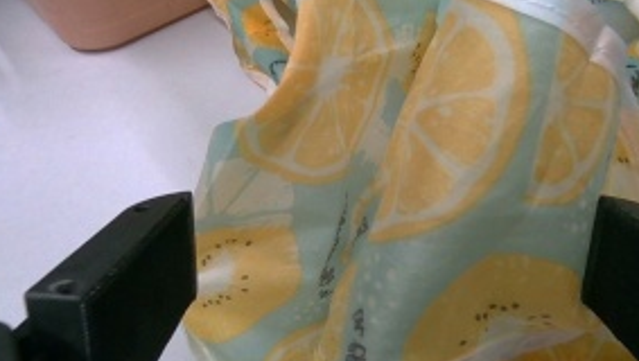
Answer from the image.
For this image, determine the depth of the surface at (159, 66). (in centimeters) Just the number. 28.1
Pick the nearer of the surface at (312, 84) and the surface at (434, 303). surface at (434, 303)
Find the distance between the surface at (524, 283) and the camera. (in centimeters) Just the number. 8.9
Between the surface at (186, 186) and the surface at (423, 154), which is nearer the lens? surface at (423, 154)
Please determine how far apart the surface at (186, 186) and the surface at (312, 84) are. (in centimeters) Just the number. 12.1
What is the distance between the camera and the surface at (378, 328)? (in centimeters) Just the number. 8.3
